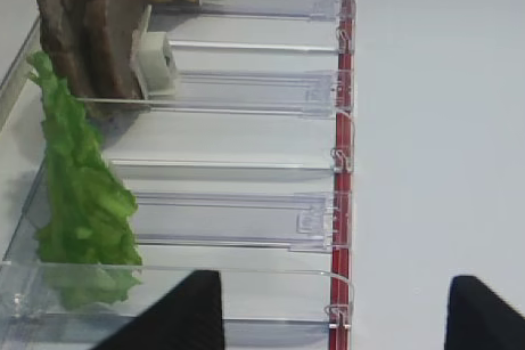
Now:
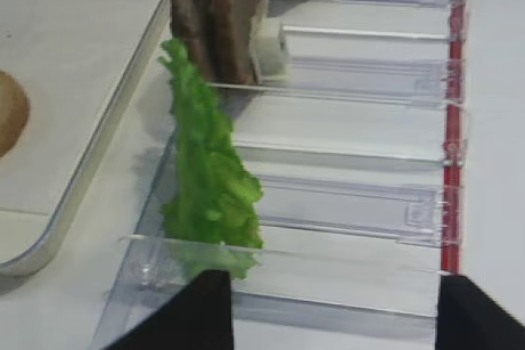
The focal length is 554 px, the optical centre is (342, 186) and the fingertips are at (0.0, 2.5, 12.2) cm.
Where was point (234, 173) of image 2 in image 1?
[105, 188]
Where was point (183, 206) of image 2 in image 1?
[55, 228]
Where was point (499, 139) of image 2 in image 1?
[386, 144]
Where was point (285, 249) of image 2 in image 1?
[169, 264]
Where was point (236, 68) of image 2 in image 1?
[115, 83]
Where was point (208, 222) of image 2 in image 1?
[79, 241]
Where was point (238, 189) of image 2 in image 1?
[111, 204]
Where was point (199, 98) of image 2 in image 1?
[64, 111]
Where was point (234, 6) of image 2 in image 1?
[109, 19]
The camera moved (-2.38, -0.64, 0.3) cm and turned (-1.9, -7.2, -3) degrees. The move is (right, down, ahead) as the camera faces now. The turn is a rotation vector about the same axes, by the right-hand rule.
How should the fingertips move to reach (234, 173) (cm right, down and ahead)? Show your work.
Same point in image 1: (105, 188)
Lens distortion: small
Corrected for the turn = (105, 188) rotated by (1.9, 7.2, 3) degrees = (184, 160)
Parallax in x = 184 - 234 = -50 px
Pixels from centre = 184 - 342 = -158 px
Depth = (focal length * move right - pixels from centre * move ahead) / parallax = (554 * (-2.38) - (-158) * 0.3) / (-50) = (-1318.52 - (-47.4)) / (-50) = -1271.12 / (-50) = 25.4 cm
Right of the camera = (x - centre x) * depth / focal length = (234 - 342) * 25.4 / 554 = -5.0 cm
Down from the camera = (y - centre y) * depth / focal length = (173 - 186) * 25.4 / 554 = -0.6 cm
From the fingertips = (right, down, depth) - fingertips = (-5.0, -0.6, 25.4) - (0.0, 2.5, 12.2) = (-5.0, -3.1, 13.2) cm
Between the fingers? no
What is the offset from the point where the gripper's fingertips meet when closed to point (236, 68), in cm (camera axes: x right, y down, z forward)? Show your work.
Same point in image 1: (115, 83)
Lens distortion: small
Corrected for the turn = (115, 83) rotated by (1.9, 7.2, 3) degrees = (197, 59)
Parallax in x = 197 - 236 = -39 px
Pixels from centre = 197 - 342 = -145 px
Depth = (focal length * move right - pixels from centre * move ahead) / parallax = (554 * (-2.38) - (-145) * 0.3) / (-39) = (-1318.52 - (-43.5)) / (-39) = -1275.02 / (-39) = 32.7 cm
Right of the camera = (x - centre x) * depth / focal length = (236 - 342) * 32.7 / 554 = -6.3 cm
Down from the camera = (y - centre y) * depth / focal length = (68 - 186) * 32.7 / 554 = -7.0 cm
From the fingertips = (right, down, depth) - fingertips = (-6.3, -7.0, 32.7) - (0.0, 2.5, 12.2) = (-6.3, -9.5, 20.5) cm
Between the fingers? no
